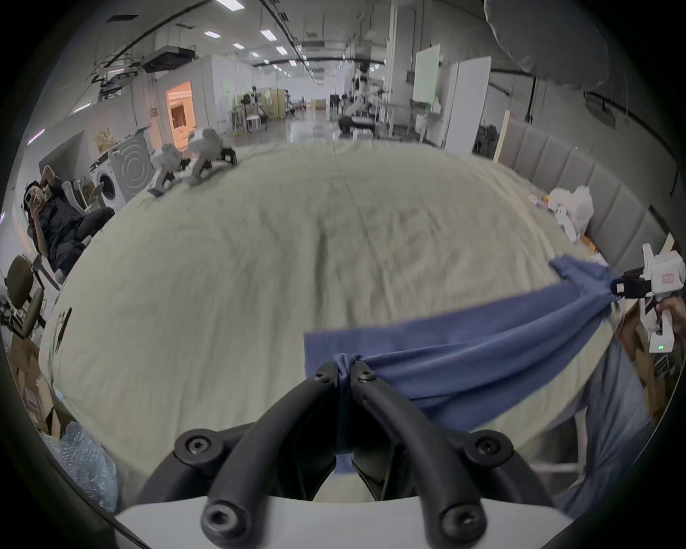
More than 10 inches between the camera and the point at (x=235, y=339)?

no

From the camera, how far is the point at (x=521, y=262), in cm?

Estimated at 28.5 centimetres.

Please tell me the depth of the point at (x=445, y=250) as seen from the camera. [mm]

290 millimetres, roughly.

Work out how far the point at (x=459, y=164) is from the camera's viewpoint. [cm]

About 69.6 centimetres from the camera.

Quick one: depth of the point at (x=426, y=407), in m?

About 0.132 metres from the camera.

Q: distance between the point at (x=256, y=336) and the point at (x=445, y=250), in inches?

About 11.3 inches.

